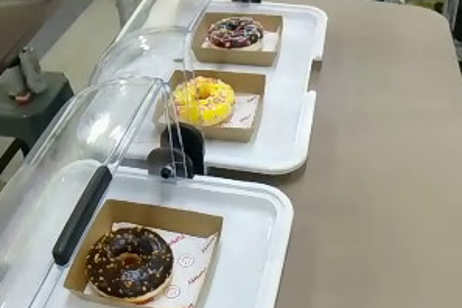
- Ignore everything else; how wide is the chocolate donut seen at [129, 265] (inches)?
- 3.6 inches
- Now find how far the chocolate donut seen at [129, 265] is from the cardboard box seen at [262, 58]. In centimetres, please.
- 44.9 centimetres
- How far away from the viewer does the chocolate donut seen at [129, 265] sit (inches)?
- 23.1 inches
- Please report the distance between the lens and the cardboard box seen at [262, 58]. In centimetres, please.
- 87.6 centimetres
